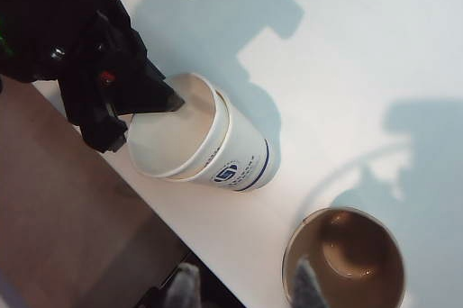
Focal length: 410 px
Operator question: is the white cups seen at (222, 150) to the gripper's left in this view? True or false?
true
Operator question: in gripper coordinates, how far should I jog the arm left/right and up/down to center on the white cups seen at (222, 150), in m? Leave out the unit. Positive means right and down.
[-0.035, 0.079]
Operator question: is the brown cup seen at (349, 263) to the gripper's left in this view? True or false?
false
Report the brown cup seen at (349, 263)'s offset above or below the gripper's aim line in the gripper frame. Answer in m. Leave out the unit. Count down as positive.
0.195
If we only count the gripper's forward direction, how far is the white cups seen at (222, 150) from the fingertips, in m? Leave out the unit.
0.147
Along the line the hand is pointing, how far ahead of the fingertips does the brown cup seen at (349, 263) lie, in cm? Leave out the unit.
15.4
